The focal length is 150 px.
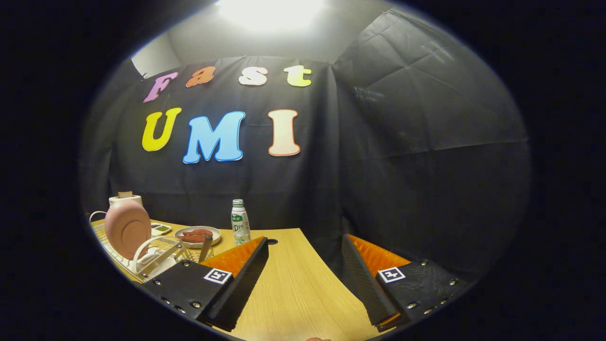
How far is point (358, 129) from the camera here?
0.687 meters

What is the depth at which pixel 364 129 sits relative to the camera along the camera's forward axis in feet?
2.128

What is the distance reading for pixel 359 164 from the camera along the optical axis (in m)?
0.695

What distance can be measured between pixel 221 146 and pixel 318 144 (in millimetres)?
516

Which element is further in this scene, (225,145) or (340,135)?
(340,135)

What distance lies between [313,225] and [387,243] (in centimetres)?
39.6

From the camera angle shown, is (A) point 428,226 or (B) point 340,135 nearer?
(A) point 428,226

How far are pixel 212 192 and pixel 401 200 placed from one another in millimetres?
817

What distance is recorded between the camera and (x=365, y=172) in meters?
0.658

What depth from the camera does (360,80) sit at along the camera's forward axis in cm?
63.2

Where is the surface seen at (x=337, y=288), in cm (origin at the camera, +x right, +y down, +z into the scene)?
(5.8, 24.9, 22.1)

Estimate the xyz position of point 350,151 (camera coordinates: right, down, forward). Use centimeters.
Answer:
(21.5, -14.8, 75.4)

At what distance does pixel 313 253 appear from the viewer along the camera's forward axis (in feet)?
1.312

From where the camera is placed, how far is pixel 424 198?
388 millimetres

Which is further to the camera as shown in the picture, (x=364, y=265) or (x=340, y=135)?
(x=340, y=135)

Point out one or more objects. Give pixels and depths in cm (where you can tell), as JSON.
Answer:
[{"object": "white bottle", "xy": [240, 221], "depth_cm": 45.2}, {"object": "small wire basket", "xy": [198, 253]}, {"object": "pink plate", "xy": [127, 228]}, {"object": "white appliance", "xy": [117, 199]}, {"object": "white wire dish rack", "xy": [147, 259]}, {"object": "table", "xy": [293, 284], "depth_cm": 24.3}]

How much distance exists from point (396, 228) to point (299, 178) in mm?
511

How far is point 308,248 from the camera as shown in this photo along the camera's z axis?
437mm
